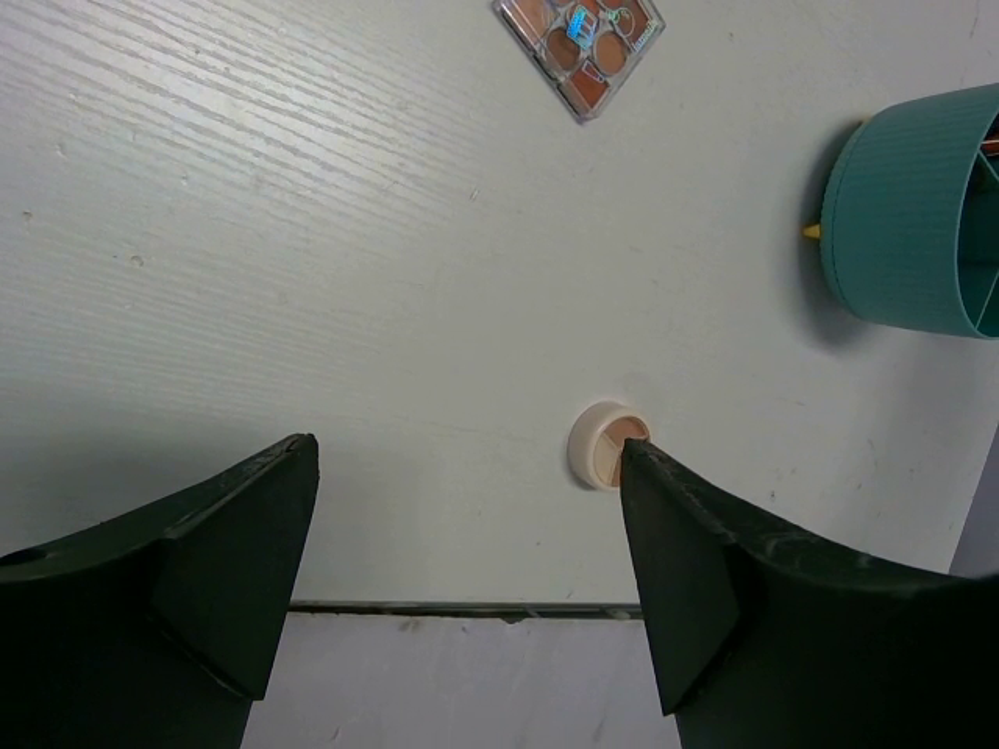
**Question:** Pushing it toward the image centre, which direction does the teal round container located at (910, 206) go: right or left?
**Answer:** left

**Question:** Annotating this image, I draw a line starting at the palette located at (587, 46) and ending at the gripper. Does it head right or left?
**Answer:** left

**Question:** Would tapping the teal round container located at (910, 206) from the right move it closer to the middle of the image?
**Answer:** yes

